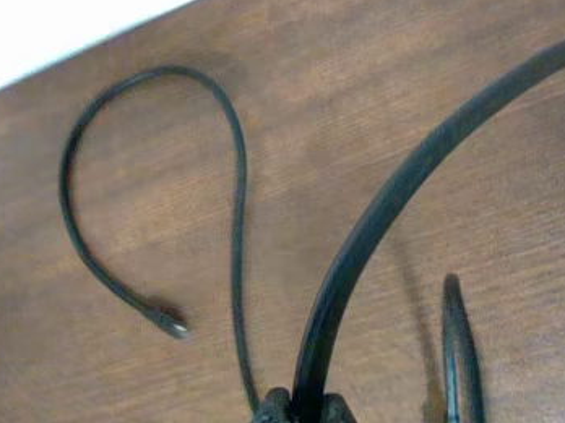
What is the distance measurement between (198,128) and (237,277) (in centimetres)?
9.9

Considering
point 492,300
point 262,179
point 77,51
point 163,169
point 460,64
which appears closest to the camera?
point 492,300

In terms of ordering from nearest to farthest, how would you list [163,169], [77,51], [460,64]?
1. [460,64]
2. [163,169]
3. [77,51]

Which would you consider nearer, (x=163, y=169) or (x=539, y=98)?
(x=539, y=98)

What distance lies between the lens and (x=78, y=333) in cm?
34.6

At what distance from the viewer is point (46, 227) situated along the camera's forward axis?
1.201 ft

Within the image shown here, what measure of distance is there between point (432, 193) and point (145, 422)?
0.220 meters

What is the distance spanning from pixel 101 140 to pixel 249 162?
109mm

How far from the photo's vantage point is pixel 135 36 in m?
0.367

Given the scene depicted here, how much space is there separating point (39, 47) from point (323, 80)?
19.8 cm

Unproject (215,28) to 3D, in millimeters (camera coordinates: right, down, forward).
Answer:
(-43, -118, 347)

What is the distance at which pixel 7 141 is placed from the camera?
1.272 ft

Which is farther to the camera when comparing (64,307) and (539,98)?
(64,307)

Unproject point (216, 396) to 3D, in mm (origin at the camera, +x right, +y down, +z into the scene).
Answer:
(-39, 110, 310)

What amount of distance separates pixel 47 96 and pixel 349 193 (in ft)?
0.752

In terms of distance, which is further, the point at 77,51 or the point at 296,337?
the point at 77,51

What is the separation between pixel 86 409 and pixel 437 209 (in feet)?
0.820

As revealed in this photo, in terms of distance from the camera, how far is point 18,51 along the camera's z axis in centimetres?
36.7

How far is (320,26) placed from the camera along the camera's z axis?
32.5 centimetres

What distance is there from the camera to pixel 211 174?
33.3 centimetres

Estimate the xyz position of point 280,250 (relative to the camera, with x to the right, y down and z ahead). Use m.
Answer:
(-0.001, 0.023, 0.311)

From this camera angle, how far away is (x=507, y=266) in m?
0.270

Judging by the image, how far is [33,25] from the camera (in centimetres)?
34.7
